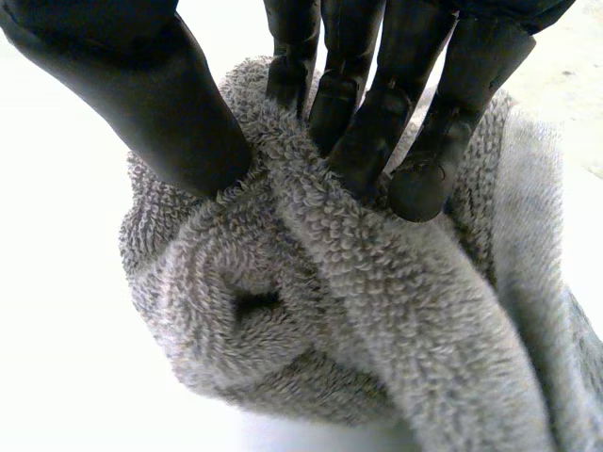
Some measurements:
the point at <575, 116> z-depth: 56.1 cm
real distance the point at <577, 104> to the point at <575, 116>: 1.7 cm
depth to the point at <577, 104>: 55.8 cm
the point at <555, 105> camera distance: 58.2 cm
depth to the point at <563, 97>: 57.1 cm
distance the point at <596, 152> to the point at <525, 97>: 14.4 cm
